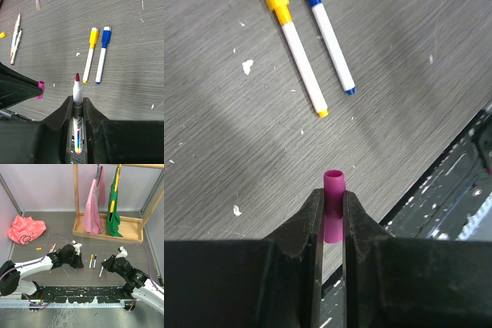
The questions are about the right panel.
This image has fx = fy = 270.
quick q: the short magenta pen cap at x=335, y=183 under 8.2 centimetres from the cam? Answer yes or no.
no

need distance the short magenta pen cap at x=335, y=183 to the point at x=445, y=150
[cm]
roughly 21.7 centimetres

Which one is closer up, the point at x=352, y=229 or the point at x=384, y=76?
the point at x=352, y=229

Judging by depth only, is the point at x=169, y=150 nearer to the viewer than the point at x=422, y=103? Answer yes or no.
yes

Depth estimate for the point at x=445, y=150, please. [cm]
30.9 centimetres.

